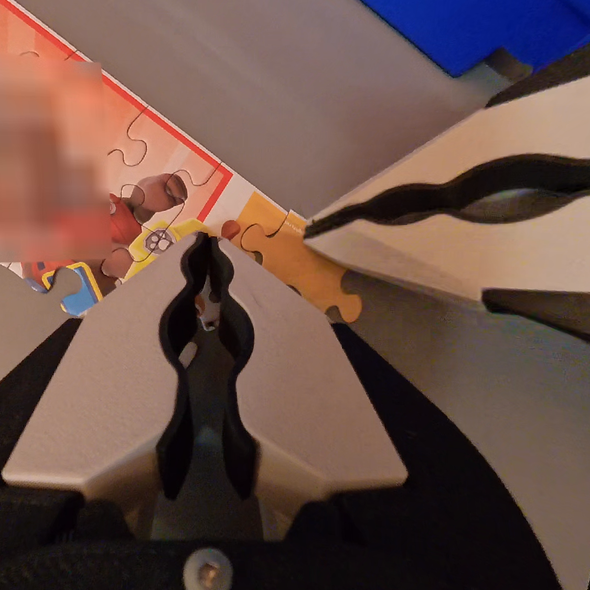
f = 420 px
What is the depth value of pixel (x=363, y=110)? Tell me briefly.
Estimated at 191mm.
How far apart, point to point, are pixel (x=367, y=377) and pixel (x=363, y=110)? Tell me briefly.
approx 142mm
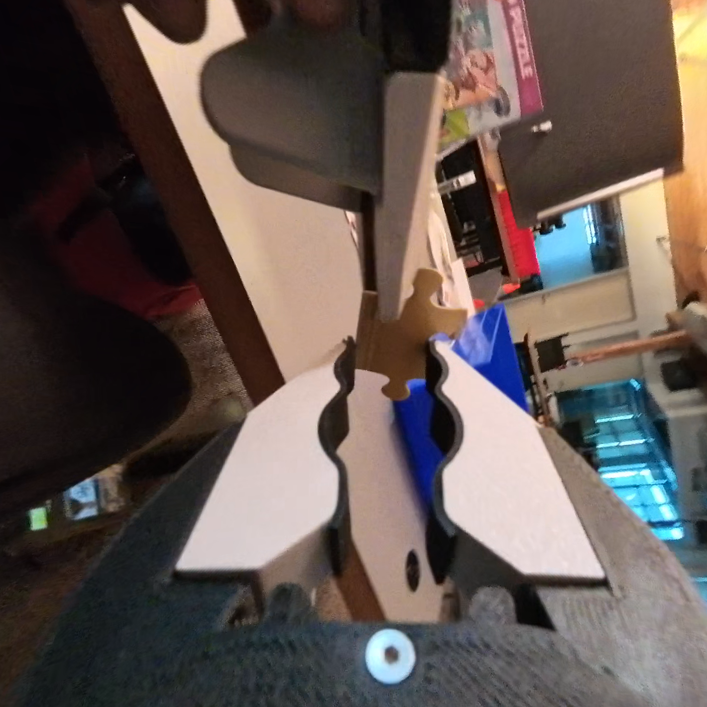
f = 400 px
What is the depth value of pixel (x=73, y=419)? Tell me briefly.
Estimated at 298mm.
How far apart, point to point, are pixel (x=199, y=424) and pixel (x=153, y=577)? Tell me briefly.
approx 998mm
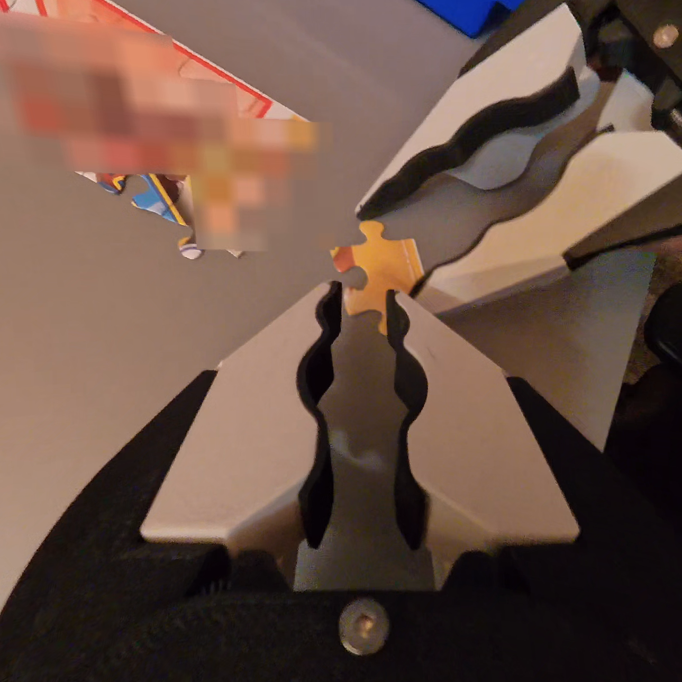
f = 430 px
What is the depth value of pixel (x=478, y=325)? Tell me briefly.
Estimated at 189mm.
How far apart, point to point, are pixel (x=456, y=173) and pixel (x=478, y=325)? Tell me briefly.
approx 68mm
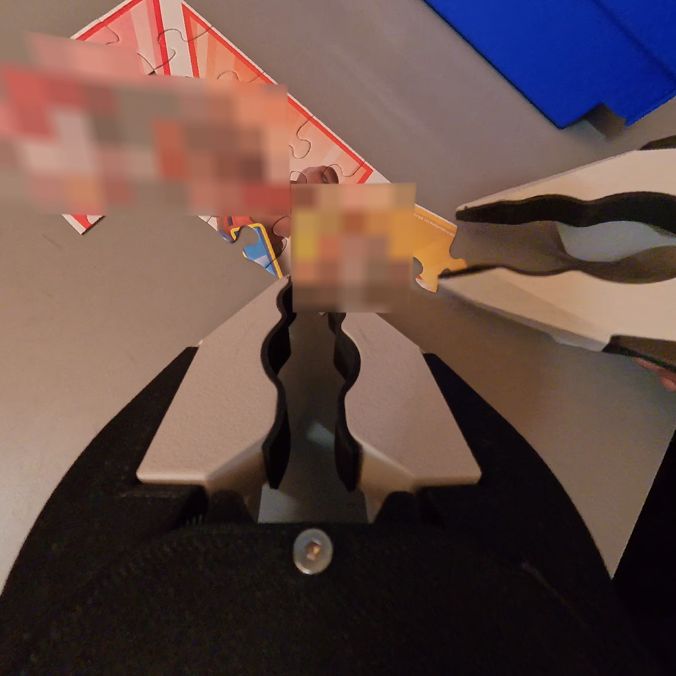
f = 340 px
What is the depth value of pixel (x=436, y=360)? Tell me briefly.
Estimated at 95mm.
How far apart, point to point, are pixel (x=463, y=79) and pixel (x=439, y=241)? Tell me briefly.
approx 101mm
